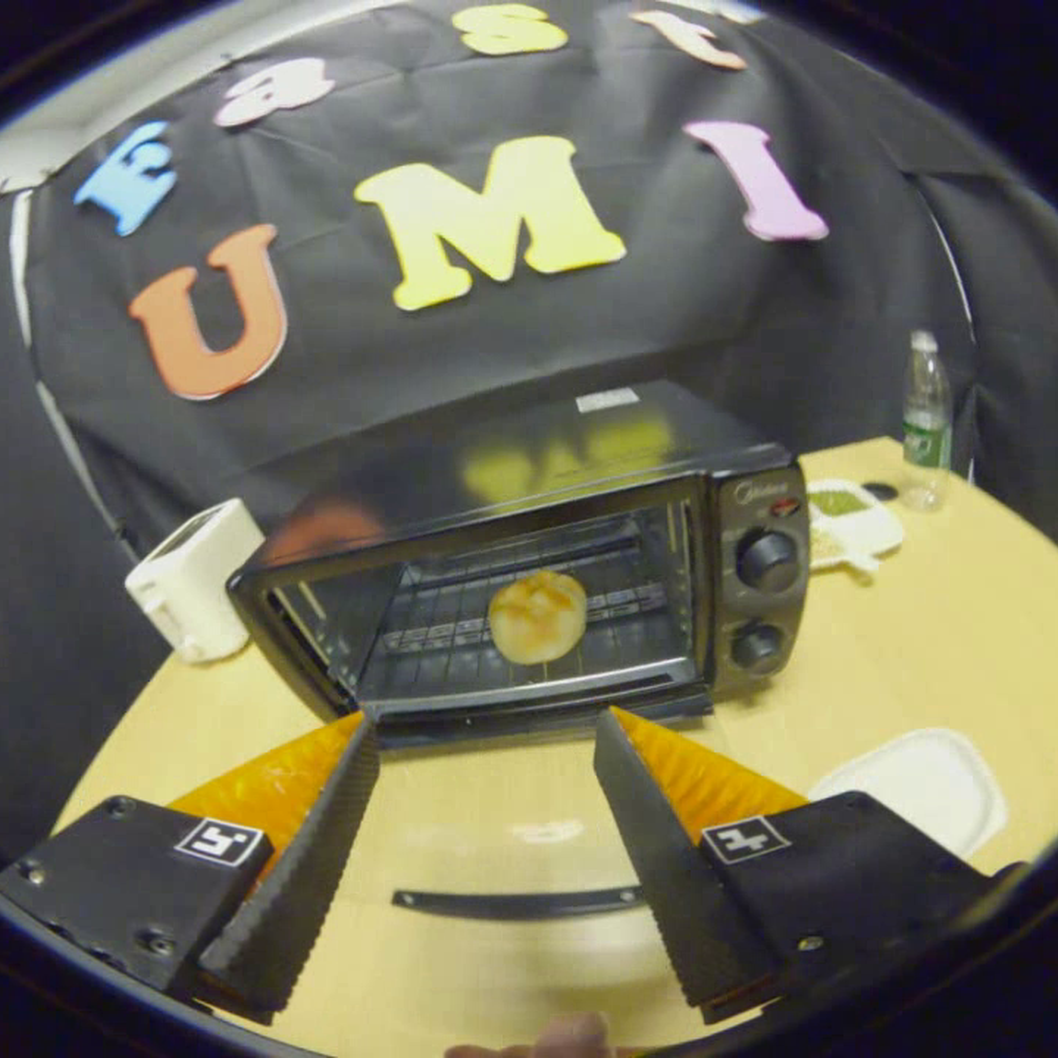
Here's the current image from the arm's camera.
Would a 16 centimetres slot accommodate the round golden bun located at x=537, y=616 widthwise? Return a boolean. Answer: True
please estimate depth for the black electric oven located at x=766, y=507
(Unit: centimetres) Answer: 20.8 centimetres.
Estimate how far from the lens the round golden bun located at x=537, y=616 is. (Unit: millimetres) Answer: 334 millimetres.
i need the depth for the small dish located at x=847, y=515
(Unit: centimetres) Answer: 39.3 centimetres.
